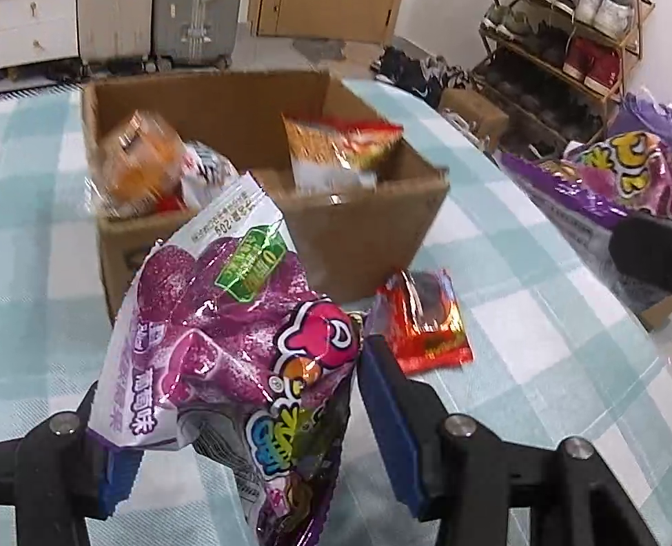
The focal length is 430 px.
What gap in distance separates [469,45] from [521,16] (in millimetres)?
594

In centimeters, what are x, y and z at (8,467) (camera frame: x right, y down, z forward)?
(-5.9, 3.9, 5.7)

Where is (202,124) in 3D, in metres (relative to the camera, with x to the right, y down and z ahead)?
(-0.123, -0.140, 0.369)

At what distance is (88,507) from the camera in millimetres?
59

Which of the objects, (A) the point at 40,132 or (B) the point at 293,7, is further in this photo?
(B) the point at 293,7

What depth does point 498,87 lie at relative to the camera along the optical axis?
6.461 ft

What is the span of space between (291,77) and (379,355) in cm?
34.6

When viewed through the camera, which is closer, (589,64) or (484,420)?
(484,420)

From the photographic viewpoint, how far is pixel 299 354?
101mm

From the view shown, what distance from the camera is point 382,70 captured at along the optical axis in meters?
2.343

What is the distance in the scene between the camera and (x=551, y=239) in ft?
1.596

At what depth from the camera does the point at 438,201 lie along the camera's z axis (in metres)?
0.307

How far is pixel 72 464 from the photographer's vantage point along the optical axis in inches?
2.45

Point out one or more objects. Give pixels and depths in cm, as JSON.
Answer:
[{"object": "purple bag", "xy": [234, 323], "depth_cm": 9.7}]

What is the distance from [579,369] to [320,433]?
1.105ft

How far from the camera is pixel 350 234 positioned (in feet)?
0.934

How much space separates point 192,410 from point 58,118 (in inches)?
22.03

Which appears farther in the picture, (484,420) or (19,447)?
(484,420)
